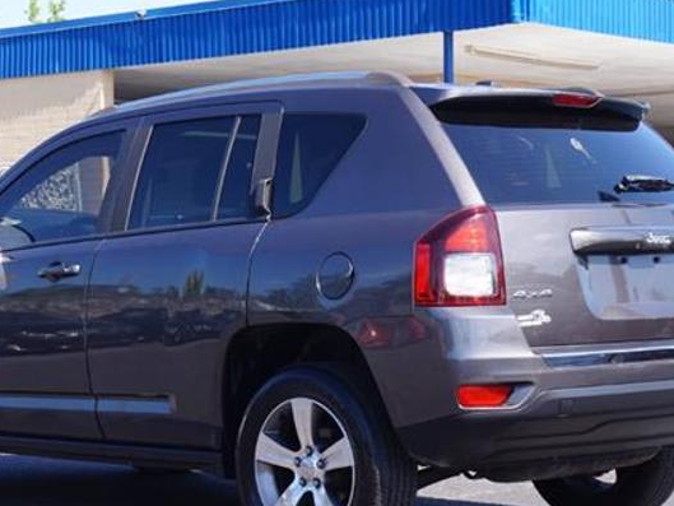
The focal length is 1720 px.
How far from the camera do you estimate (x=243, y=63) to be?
27335 millimetres

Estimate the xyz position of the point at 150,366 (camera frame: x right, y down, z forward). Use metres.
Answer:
(-0.78, 0.47, 7.19)

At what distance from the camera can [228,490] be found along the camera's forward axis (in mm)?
8920

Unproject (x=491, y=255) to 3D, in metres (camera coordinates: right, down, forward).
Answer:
(0.56, 0.01, 6.24)

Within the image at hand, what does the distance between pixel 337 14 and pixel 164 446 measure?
1809cm

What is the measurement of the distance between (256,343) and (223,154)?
2.84 ft

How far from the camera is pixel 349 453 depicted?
6.45m

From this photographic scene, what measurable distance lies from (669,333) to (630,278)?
27 cm

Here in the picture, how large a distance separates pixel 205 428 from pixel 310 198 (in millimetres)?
1049

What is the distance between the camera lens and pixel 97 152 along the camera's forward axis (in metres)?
7.91

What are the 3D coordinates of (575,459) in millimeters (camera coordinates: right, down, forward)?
(908, 787, 6586)

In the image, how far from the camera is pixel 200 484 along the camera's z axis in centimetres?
917

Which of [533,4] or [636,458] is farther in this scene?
[533,4]

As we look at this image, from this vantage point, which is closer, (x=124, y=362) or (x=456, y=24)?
(x=124, y=362)

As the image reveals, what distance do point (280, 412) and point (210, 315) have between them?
20.4 inches

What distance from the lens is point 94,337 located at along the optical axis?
7.43m

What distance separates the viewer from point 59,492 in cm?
893

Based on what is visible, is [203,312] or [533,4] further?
[533,4]

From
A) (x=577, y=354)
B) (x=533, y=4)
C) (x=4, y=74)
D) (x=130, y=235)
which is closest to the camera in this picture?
(x=577, y=354)

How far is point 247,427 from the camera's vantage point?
6.77 m

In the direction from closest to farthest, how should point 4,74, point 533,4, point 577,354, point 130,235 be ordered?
1. point 577,354
2. point 130,235
3. point 533,4
4. point 4,74

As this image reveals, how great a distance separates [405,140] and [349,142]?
298mm

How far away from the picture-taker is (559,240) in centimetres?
639
